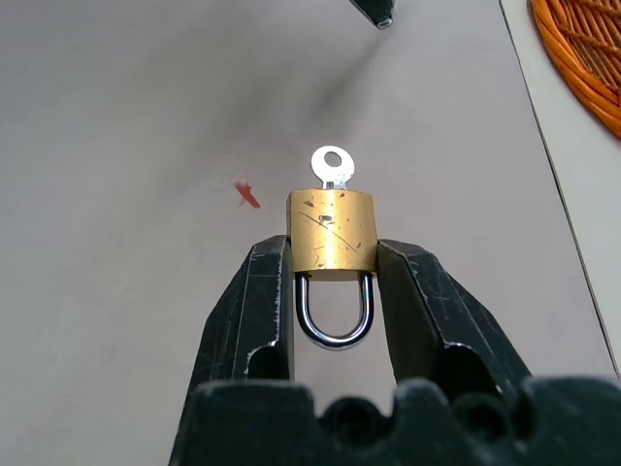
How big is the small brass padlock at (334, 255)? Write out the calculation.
Actual size ≈ 6.1 cm
Edge pixels: (322, 147), (345, 349)
Apparent size = sqrt((345 - 322)^2 + (349 - 147)^2) = 203 px
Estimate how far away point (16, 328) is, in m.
0.134
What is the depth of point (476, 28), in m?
0.316
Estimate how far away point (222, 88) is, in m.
0.207
